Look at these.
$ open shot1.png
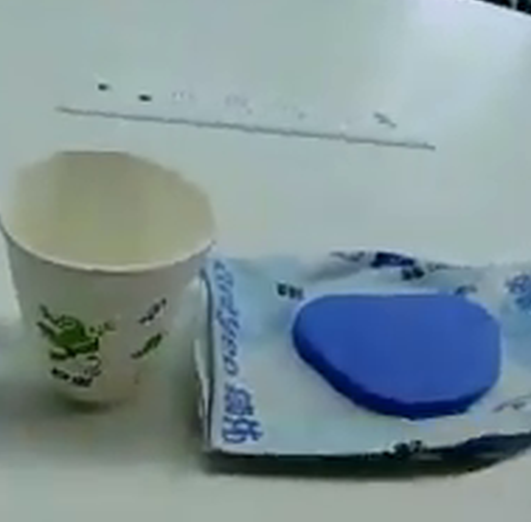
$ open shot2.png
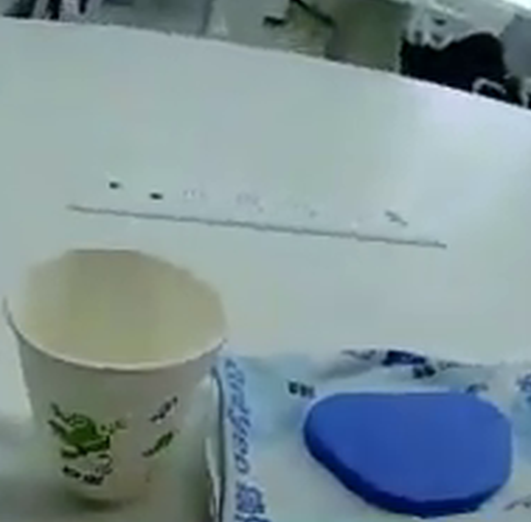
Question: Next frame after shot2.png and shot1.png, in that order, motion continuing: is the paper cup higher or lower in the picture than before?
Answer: Higher.

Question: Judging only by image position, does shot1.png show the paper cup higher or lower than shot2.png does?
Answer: Higher.

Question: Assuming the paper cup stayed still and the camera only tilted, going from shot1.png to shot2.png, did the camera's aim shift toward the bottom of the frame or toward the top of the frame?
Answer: Toward the top of the frame.

